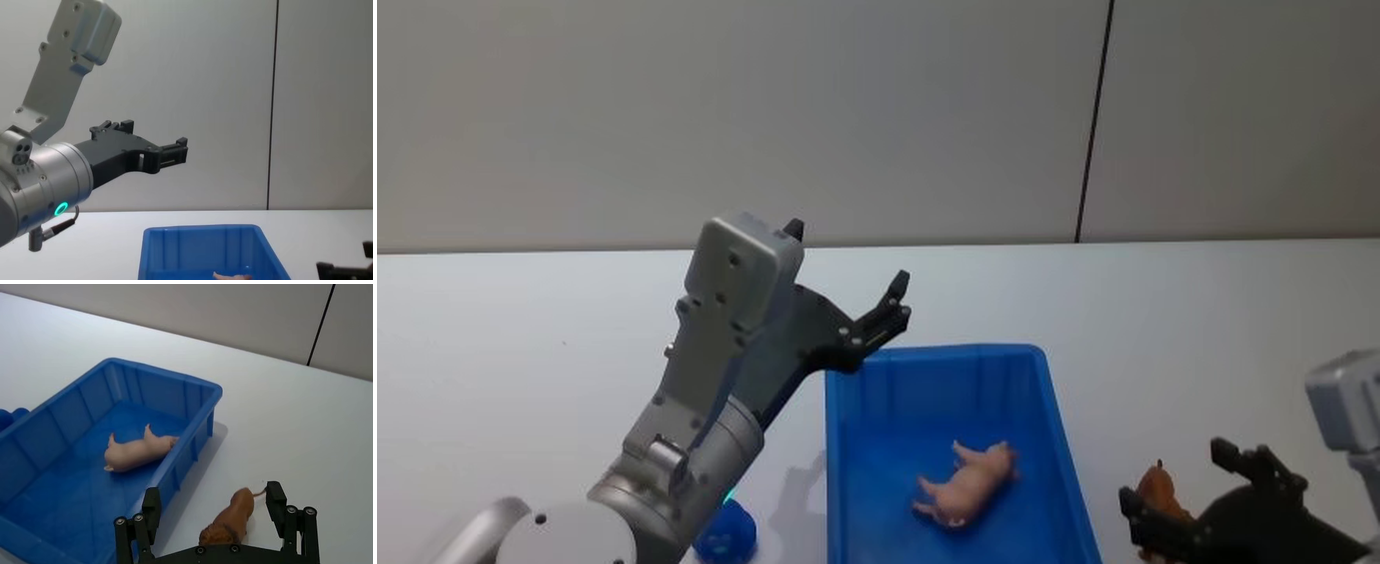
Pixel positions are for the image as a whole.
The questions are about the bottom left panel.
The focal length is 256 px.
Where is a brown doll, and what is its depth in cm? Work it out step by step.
Pixel: (227, 519)
Endpoints: (223, 510), (247, 530)
Span in the image = √((247 - 223)² + (530 - 510)²) = 31 px
Real span ≈ 2.6 cm
Depth = focal length · real span / span in the image = 256 · 2.6 / 31 = 21.5 cm
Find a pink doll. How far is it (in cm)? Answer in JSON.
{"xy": [137, 454], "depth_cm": 29.3}
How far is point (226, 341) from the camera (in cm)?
55.1
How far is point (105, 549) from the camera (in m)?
0.178
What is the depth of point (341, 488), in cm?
30.0
